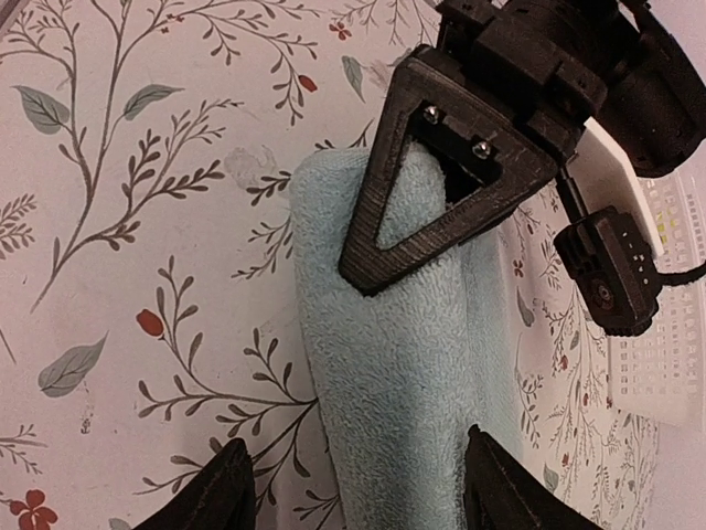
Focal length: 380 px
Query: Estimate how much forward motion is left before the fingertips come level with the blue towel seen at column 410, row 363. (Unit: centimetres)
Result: 2.9 cm along the approach axis.
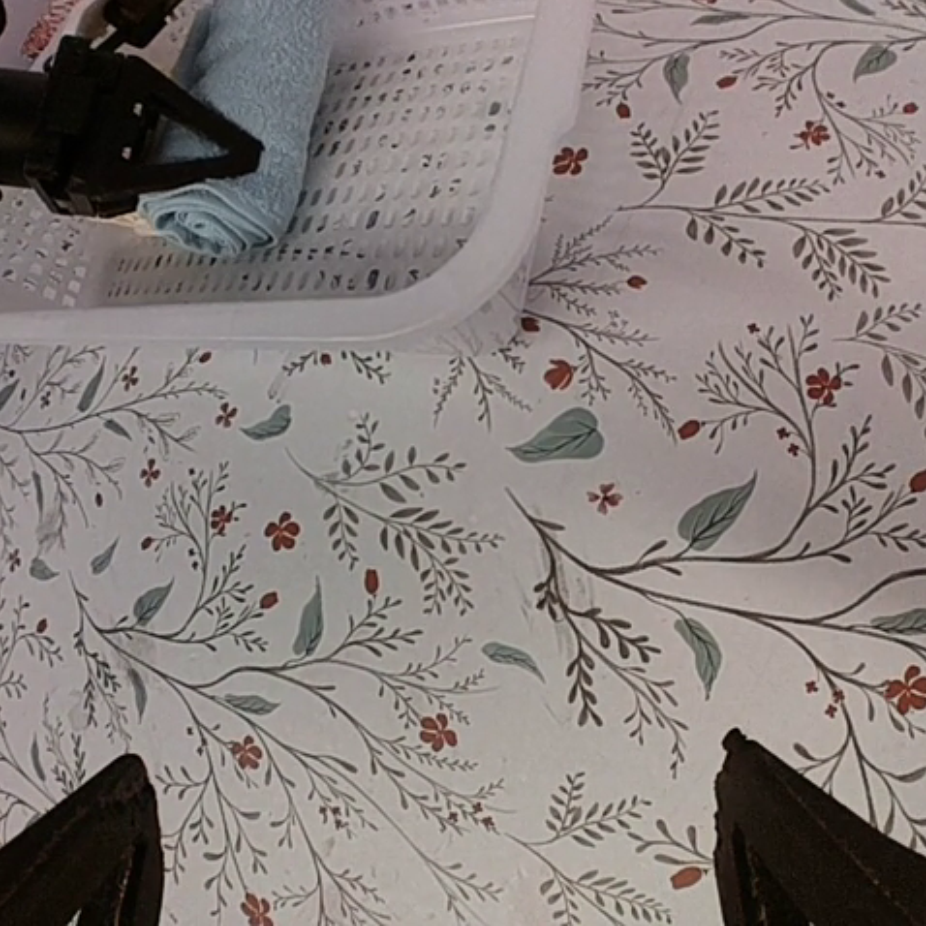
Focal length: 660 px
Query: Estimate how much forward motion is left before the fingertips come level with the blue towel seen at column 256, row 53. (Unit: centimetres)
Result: 27.7 cm along the approach axis.
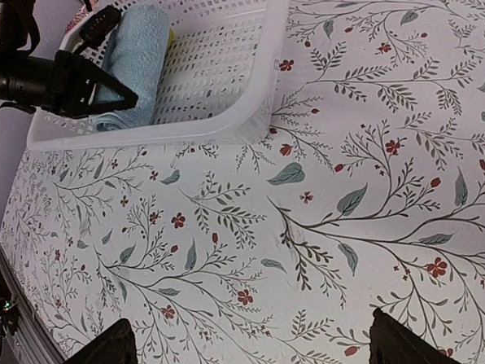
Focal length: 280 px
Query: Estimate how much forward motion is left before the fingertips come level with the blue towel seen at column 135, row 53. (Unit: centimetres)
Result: 25.1 cm along the approach axis.
